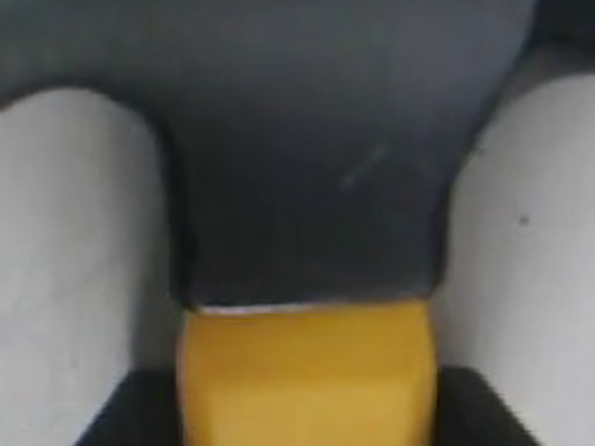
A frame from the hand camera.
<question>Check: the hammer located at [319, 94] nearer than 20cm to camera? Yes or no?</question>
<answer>Yes</answer>
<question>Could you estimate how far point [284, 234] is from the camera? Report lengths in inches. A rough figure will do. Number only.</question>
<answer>4</answer>
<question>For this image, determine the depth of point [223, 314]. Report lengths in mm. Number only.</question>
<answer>96</answer>
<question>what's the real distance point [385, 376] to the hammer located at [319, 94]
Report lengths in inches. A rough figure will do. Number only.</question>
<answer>1</answer>
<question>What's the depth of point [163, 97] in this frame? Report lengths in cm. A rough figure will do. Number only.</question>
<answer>9</answer>
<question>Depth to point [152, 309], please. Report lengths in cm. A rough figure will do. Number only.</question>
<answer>12</answer>
